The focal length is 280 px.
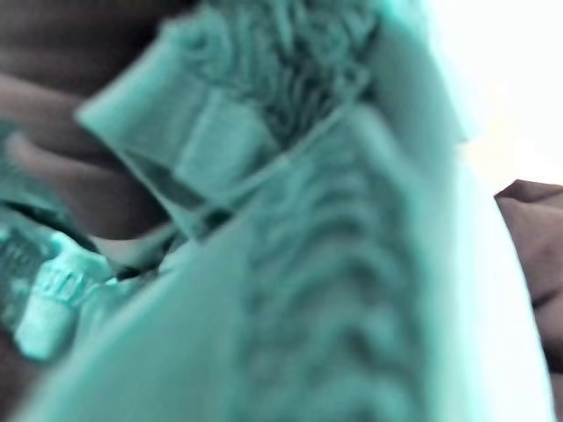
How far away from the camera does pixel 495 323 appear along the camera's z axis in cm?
7.6

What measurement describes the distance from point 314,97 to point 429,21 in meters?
0.035

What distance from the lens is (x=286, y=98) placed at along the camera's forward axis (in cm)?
7.9

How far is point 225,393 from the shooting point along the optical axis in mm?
51

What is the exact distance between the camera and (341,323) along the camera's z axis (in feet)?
0.159

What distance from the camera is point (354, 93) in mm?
77

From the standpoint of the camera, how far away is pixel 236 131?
0.081m

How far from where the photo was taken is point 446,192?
5.8 centimetres

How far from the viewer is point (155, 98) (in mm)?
87

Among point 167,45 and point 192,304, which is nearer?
point 192,304

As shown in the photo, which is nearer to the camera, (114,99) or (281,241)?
(281,241)

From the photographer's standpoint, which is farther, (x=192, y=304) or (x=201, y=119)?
(x=201, y=119)

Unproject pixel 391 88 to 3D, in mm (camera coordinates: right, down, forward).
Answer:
(33, -36, 74)

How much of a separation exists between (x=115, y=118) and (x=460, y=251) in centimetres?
10.5

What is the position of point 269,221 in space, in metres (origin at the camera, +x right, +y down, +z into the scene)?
(0.000, -0.001, 0.067)

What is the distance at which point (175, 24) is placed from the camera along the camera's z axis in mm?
73

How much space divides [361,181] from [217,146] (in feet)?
0.141

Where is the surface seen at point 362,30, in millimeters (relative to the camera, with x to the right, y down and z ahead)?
(24, -50, 72)

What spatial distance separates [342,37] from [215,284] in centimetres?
6.9

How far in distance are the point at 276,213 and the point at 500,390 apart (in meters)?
0.072
